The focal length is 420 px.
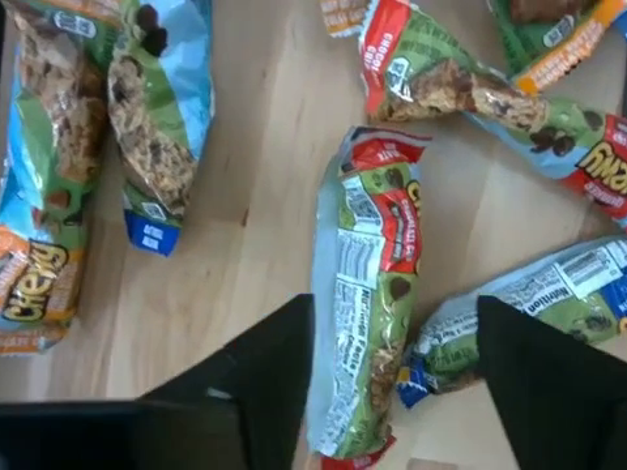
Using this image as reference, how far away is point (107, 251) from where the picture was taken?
0.172 meters

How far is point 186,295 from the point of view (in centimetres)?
17.4

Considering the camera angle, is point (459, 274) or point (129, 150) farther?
point (459, 274)

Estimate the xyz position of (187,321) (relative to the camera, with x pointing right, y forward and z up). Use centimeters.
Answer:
(-5.0, 17.6, -3.5)

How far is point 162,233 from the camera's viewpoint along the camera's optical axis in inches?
5.83

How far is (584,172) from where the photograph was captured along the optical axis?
0.452 feet

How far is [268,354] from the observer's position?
7.3 centimetres

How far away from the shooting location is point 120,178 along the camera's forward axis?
6.53 inches

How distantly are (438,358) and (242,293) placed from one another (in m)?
0.080

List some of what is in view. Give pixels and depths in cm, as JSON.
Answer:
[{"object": "red-wrapped granola bar", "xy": [367, 261], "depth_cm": 14.7}]

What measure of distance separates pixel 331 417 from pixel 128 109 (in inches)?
4.98

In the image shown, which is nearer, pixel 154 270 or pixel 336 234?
pixel 336 234

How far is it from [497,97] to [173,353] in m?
0.154

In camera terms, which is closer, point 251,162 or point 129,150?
point 129,150

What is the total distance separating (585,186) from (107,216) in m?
0.178

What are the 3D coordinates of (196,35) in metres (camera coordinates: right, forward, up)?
(-0.037, 0.141, 0.064)

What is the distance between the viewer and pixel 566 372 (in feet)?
0.205

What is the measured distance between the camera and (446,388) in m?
0.154
